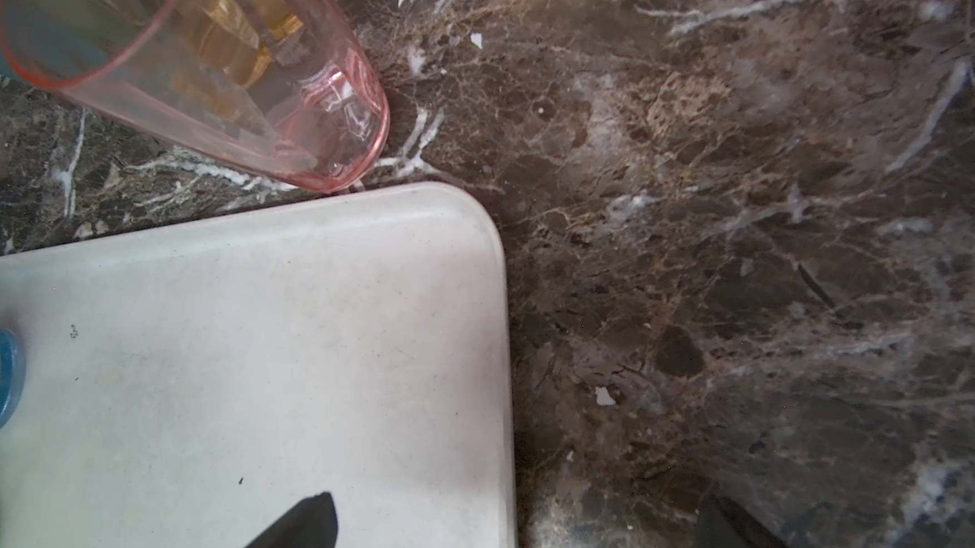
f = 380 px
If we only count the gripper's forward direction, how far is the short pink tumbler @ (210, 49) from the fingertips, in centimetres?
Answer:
5cm
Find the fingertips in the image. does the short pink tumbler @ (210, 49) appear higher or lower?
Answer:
higher
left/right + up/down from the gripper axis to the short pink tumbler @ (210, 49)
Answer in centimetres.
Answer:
left 8cm, then up 10cm
